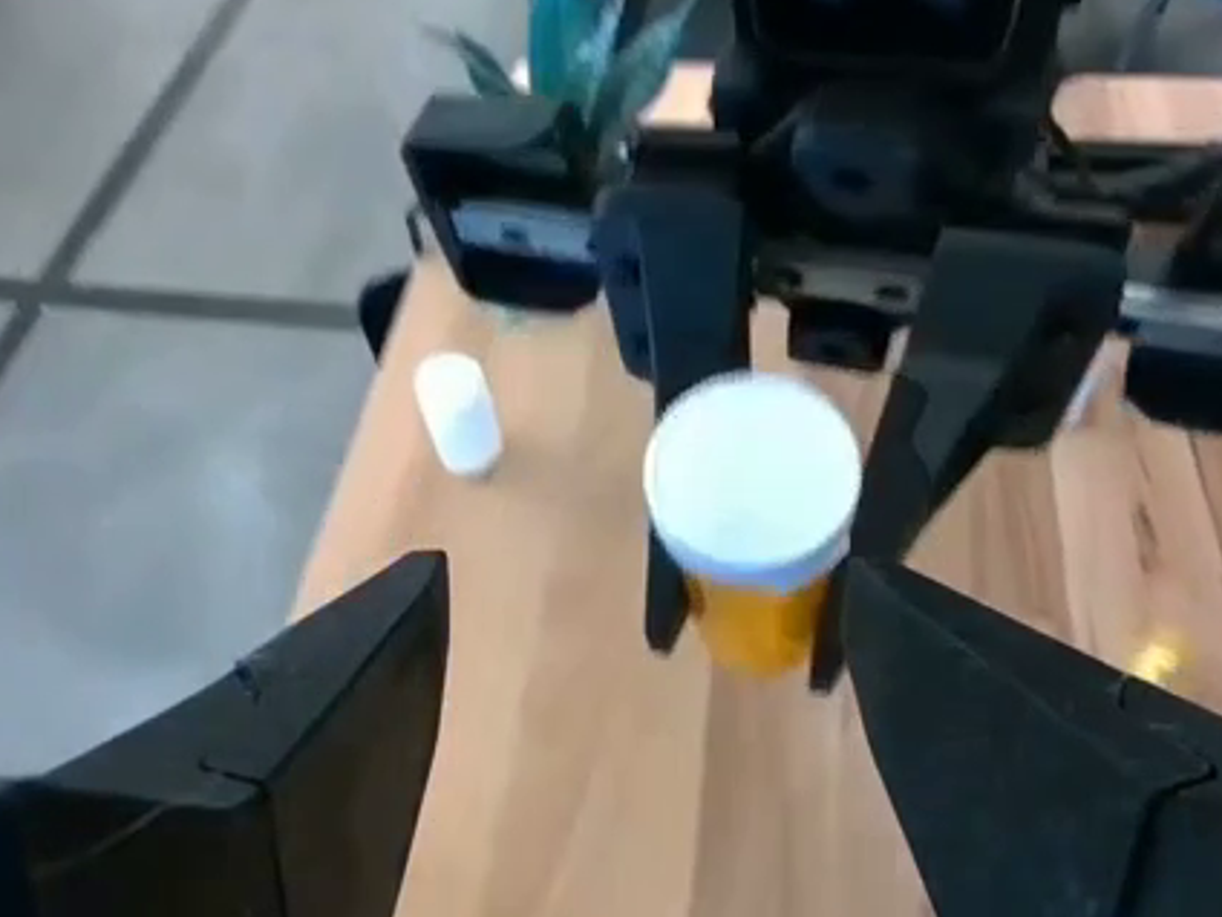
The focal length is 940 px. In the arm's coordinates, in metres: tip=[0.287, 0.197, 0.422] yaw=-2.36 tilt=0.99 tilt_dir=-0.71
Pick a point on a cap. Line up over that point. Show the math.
Cap: at (750, 474)
Spot straight below the gripper: below the picture
Gap right in the picture ≈ 0.011 m
Gap up in the picture ≈ 0.014 m
Picture right, in the arm's axes = (cos(yaw), sin(yaw)) = (cos(-2.36), sin(-2.36)) = (-0.710, -0.704)
Picture up, in the arm's axes = (-sin(yaw), cos(yaw)) = (0.704, -0.710)
Move = gap right × picture right + gap up × picture up = 0.011 × (-0.710, -0.704) + 0.014 × (0.704, -0.710) = (0.002, -0.018) m
Goal = tip + move = (0.287, 0.197) + (0.002, -0.018) = (0.289, 0.179) m
Length of the move = √(0.002² + (-0.018)²) = 0.018 m
Lined up before the move (within 0.02 m)? 0.018 < 0.02, so yes
